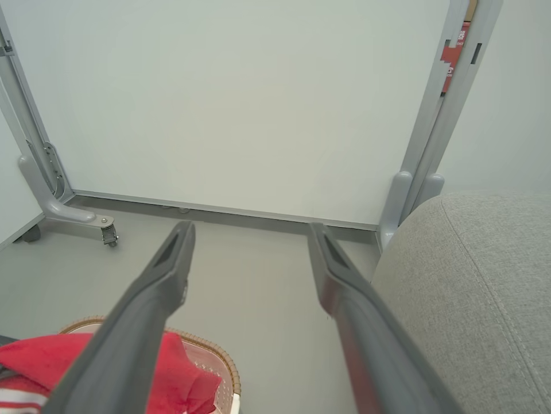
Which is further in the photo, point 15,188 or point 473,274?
point 15,188

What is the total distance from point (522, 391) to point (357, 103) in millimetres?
525

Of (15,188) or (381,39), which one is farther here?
(15,188)

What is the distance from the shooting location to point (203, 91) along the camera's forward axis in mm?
623

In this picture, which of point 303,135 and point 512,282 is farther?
point 303,135

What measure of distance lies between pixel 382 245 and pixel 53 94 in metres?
0.921

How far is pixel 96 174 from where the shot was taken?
2.581 feet

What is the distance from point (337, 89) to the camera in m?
0.595

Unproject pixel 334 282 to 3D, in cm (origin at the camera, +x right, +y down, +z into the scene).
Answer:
(1.7, 2.2, 8.4)

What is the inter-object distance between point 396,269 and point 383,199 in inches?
13.24

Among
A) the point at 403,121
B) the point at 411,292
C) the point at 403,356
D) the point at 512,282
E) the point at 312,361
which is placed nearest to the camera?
the point at 403,356

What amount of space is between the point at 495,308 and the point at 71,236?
948 millimetres

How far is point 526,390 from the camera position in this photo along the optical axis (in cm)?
21.1

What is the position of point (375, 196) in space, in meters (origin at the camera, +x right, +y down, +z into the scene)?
(0.240, -0.025, 0.719)

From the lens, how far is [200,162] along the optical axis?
72.4 cm

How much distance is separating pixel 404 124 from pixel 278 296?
0.458m

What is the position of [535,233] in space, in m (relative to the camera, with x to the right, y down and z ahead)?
(0.268, 0.028, 0.315)

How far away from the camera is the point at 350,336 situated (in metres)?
0.072

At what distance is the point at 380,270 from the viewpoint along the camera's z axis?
0.485 meters

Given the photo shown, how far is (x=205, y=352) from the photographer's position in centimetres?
39.1

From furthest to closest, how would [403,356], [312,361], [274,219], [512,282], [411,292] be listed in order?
1. [274,219]
2. [312,361]
3. [411,292]
4. [512,282]
5. [403,356]

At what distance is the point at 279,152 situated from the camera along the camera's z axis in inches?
26.89

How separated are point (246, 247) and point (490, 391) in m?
0.595
